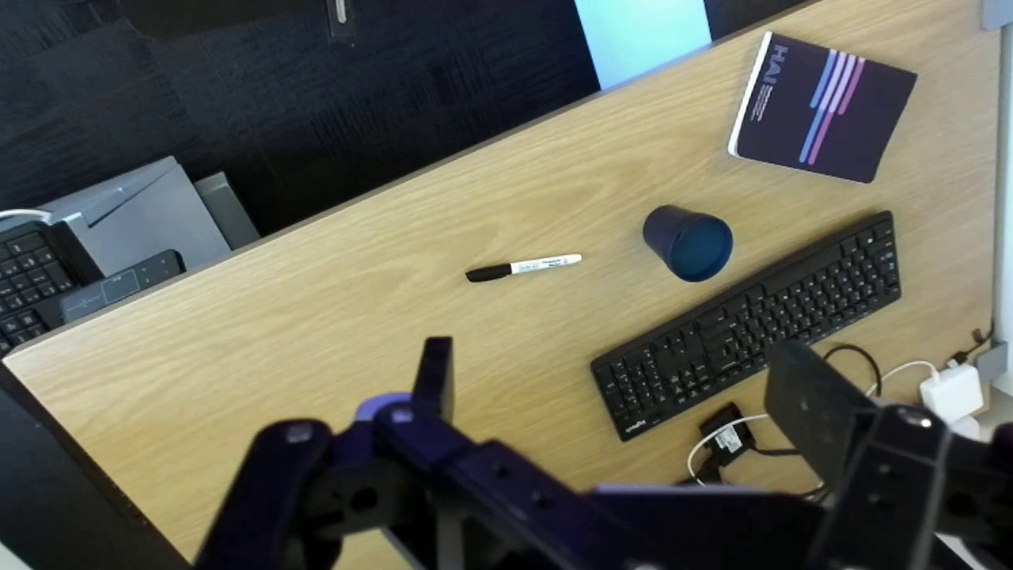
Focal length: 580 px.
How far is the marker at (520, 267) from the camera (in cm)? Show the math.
Real size ≈ 14.0 cm
Opposite edges: (466, 277), (581, 256)
Apparent size = √((581 − 466)² + (277 − 256)²) = 117 px
Depth = focal length × real size ÷ apparent size = 580 × 14.0 ÷ 117 = 69.4 cm
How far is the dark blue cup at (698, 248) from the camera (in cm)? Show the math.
Real size ≈ 10.0 cm
Opposite edges: (643, 234), (729, 256)
Apparent size = √((729 − 643)² + (256 − 234)²) = 89 px
Depth = focal length × real size ÷ apparent size = 580 × 10.0 ÷ 89 = 65.2 cm
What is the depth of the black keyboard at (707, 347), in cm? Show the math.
Real size ≈ 44.3 cm
Opposite edges: (604, 402), (896, 249)
Apparent size = √((896 − 604)² + (402 − 249)²) = 330 px
Depth = focal length × real size ÷ apparent size = 580 × 44.3 ÷ 330 = 77.9 cm
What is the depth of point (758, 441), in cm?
89.5
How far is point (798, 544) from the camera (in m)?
0.084
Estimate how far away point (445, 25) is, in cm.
122.7
